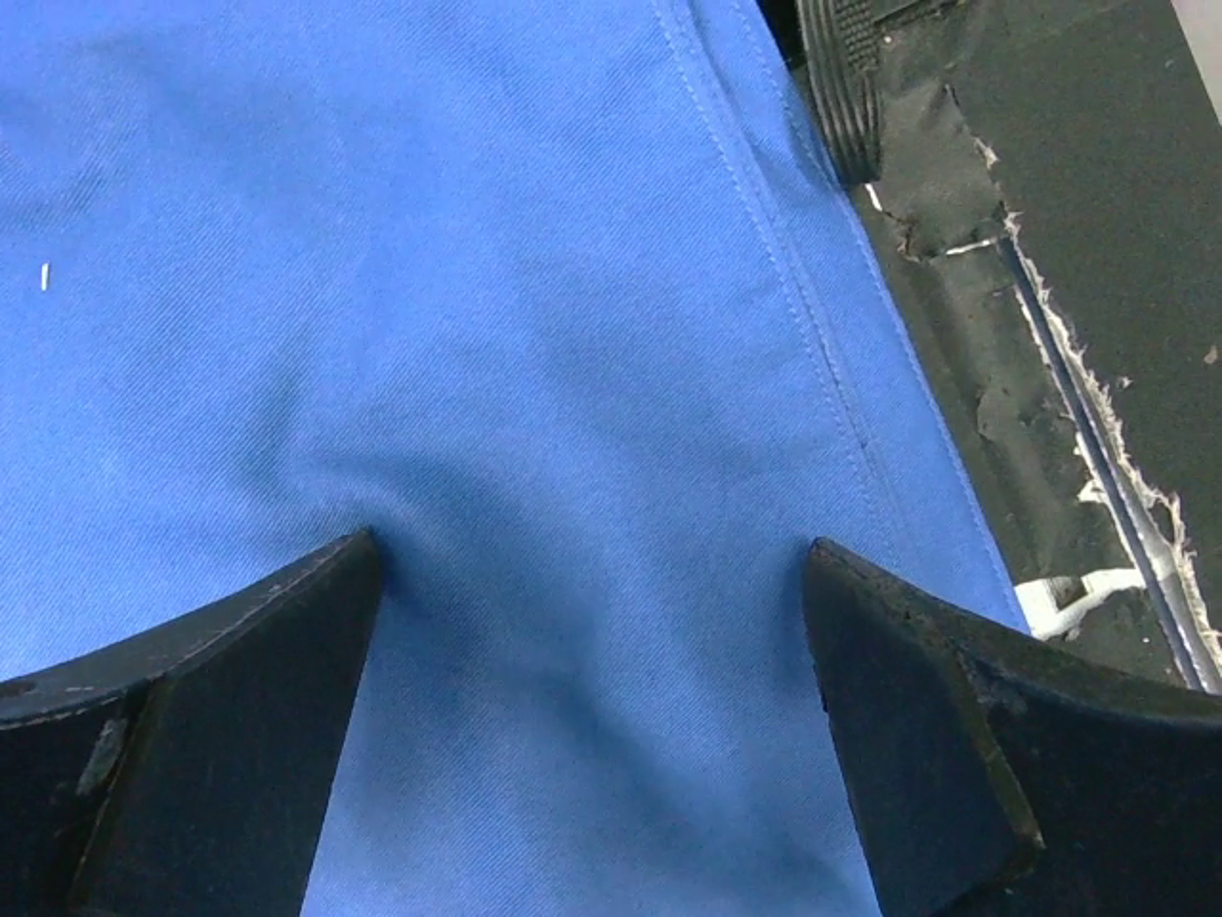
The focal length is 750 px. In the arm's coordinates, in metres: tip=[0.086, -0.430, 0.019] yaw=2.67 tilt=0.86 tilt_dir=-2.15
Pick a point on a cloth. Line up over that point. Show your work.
Cloth: pixel (499, 285)
Spot straight below the gripper: (588, 558)
Gap right in the image ≈ -0.017 m
Gap up in the image ≈ 0.054 m
Image right, in the arm's axes = (cos(yaw), sin(yaw)) = (cos(2.67), sin(2.67)) = (-0.891, 0.454)
Image up, in the arm's axes = (-sin(yaw), cos(yaw)) = (-0.454, -0.891)
Move = gap right · image right + gap up · image up = -0.017 · (-0.891, 0.454) + 0.054 · (-0.454, -0.891) = (-0.009, -0.056) m
Goal = tip + move = (0.086, -0.430) + (-0.009, -0.056) = (0.077, -0.486) m
Length of the move = √((-0.009)² + (-0.056)²) = 0.057 m
Lined up before the move (within 0.02 m)? 0.057 ≥ 0.02, so no
